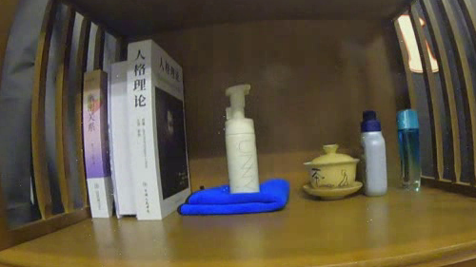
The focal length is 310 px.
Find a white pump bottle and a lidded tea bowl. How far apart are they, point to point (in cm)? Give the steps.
White pump bottle: at (243, 140), depth ≈ 43.4 cm
Lidded tea bowl: at (333, 172), depth ≈ 42.7 cm
Difference in the image plane ≈ 13.7 cm
Depth difference = 43.4 − 42.7 = 0.7 cm
Total distance = √(difference in the image plane² + depth difference²) = √(13.7² + 0.7²) = 13.7 cm
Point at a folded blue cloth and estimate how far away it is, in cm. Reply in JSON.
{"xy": [236, 199], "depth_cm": 39.7}
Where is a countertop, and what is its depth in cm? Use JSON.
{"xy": [282, 240], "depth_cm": 26.6}
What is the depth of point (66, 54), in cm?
33.7
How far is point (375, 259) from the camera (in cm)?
19.7
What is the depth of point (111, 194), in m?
0.407
